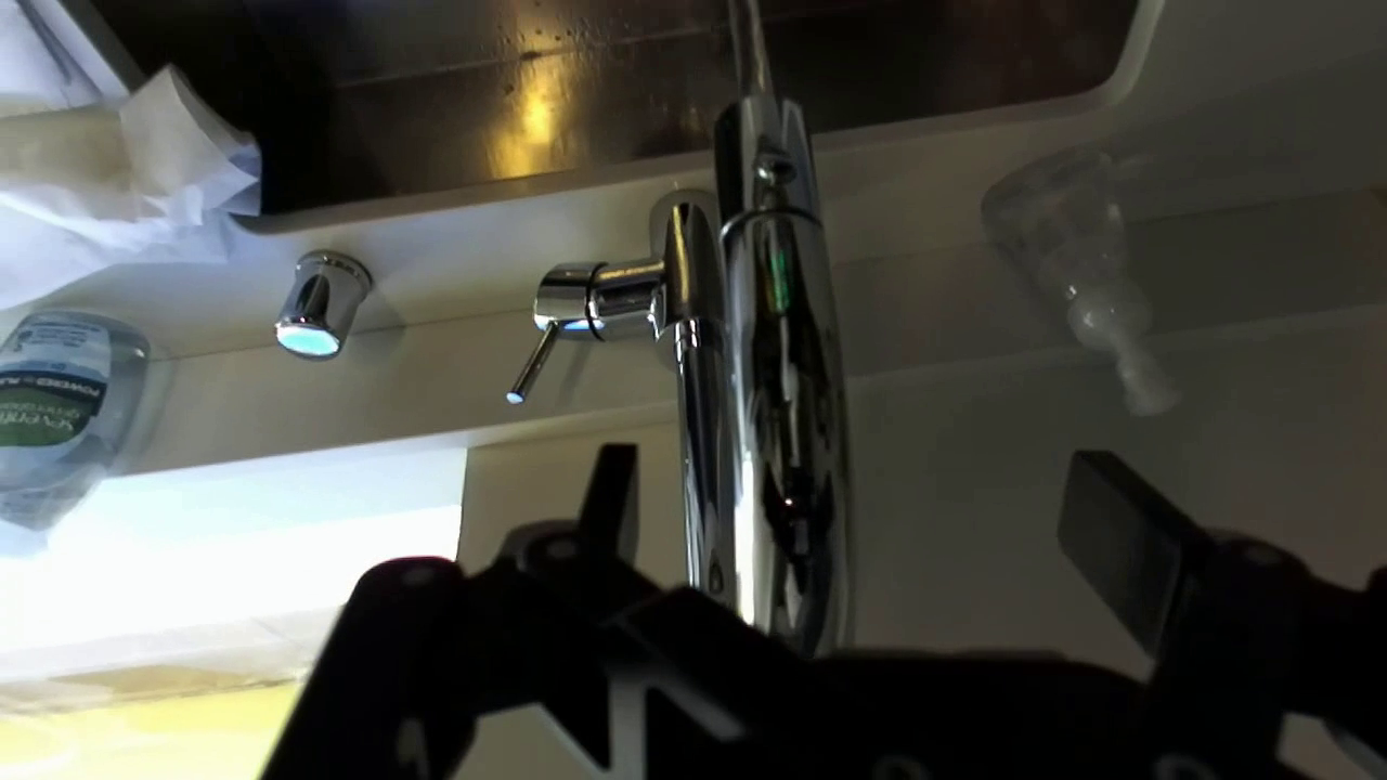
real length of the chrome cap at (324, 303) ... 73 mm.
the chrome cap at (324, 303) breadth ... 42 mm.
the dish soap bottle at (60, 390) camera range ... 510 mm.
